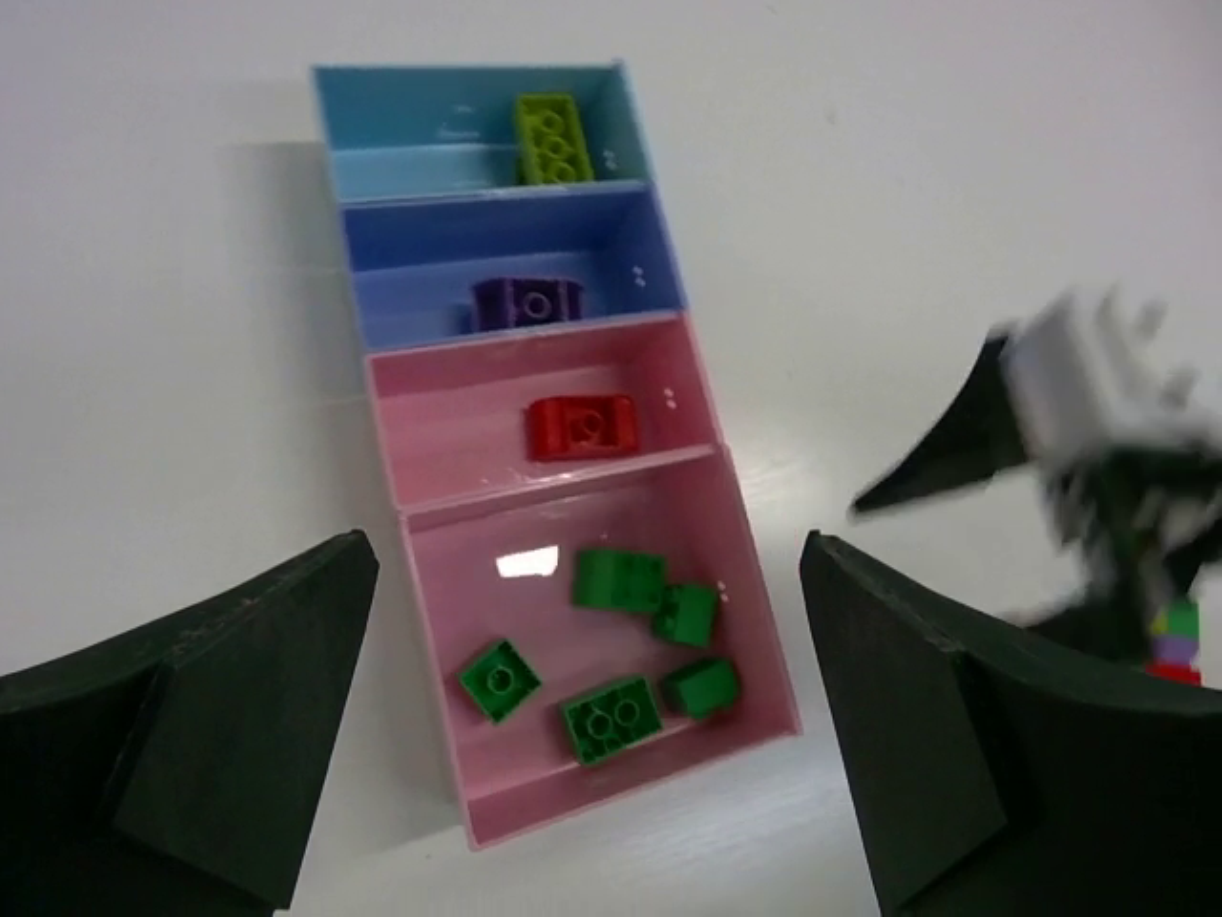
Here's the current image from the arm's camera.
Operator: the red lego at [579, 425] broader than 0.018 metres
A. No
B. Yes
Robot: B
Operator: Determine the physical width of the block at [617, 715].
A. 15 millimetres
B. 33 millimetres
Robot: B
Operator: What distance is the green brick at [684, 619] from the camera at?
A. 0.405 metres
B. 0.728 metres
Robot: A
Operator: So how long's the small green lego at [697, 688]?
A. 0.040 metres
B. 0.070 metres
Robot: A
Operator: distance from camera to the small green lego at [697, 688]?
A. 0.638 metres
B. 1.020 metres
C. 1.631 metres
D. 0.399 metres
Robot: D
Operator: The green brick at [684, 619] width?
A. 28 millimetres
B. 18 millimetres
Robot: A
